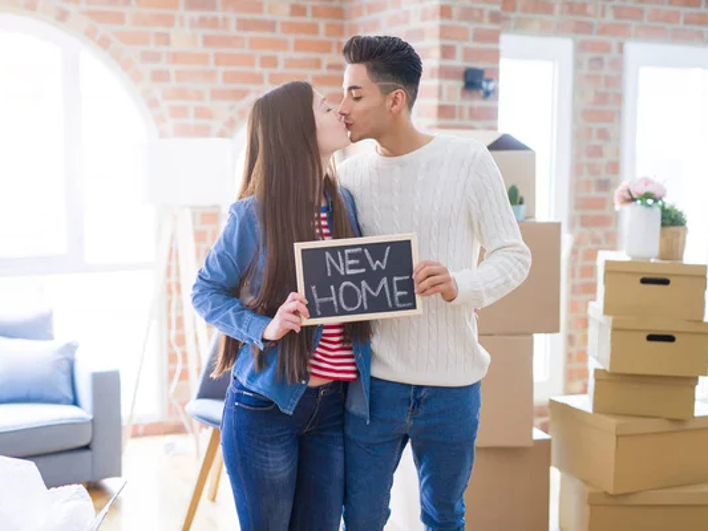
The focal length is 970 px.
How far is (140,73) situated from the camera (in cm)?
473

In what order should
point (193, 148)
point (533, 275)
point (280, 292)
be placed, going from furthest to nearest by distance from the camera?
point (193, 148) > point (533, 275) > point (280, 292)

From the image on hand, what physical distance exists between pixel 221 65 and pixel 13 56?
0.98 m

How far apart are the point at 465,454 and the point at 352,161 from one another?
0.72 meters

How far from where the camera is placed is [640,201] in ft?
11.4

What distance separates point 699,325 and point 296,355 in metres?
1.88

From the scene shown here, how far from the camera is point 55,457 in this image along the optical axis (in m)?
4.01

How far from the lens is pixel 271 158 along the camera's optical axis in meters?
2.05

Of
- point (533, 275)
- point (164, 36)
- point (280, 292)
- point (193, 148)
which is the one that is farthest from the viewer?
point (164, 36)

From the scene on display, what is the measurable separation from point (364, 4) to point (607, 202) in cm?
168

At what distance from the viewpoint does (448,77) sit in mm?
4013

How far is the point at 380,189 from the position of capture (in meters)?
2.16

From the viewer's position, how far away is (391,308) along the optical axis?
2017 millimetres

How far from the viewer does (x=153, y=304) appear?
14.1 ft

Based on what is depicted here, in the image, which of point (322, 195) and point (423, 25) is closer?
point (322, 195)

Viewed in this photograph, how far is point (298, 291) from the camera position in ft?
6.54

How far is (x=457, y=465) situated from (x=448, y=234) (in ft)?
1.67

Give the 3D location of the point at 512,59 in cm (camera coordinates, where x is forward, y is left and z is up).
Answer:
(502, -82, 107)

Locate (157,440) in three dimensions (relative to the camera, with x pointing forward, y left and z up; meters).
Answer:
(4.88, 0.98, -0.87)

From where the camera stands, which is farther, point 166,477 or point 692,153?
point 692,153

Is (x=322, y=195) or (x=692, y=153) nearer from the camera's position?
(x=322, y=195)

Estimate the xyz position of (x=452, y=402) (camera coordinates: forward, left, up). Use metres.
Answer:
(2.10, -0.21, -0.30)

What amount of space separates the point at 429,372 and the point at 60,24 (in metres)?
3.20
